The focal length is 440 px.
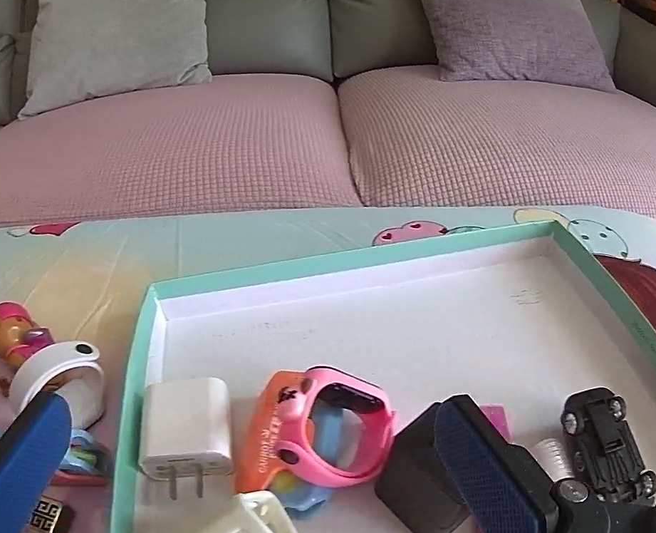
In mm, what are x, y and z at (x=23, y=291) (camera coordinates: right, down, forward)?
(-239, 20, 286)

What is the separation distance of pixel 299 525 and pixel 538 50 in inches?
32.82

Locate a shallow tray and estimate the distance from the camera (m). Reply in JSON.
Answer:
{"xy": [134, 405], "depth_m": 0.193}

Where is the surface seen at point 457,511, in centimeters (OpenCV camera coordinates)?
(4.9, 8.4, 13.2)

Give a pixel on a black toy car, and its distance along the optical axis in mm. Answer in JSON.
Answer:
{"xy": [607, 440], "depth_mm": 162}

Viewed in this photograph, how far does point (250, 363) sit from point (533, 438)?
16.2 centimetres

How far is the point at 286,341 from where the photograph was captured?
25.3cm

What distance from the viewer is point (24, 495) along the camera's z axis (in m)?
0.068

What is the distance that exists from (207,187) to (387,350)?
28.3cm

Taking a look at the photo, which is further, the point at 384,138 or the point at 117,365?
the point at 384,138

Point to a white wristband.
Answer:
(59, 376)

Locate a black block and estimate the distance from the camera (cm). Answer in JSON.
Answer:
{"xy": [419, 477], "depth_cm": 14.0}

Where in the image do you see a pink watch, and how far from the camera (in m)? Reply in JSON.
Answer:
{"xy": [340, 435], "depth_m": 0.190}

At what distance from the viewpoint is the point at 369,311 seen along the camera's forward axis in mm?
271

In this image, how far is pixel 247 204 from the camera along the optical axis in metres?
0.425

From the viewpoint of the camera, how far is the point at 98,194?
44.0 cm

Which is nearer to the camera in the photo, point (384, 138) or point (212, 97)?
point (384, 138)

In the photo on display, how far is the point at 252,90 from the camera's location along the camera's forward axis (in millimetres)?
690

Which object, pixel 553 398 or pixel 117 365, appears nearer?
pixel 553 398

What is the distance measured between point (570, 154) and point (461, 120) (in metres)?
0.149

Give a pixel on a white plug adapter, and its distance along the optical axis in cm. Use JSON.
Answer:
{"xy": [186, 427], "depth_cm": 17.9}

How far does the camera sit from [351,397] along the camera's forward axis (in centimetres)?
19.0

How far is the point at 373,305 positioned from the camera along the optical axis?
10.85 inches
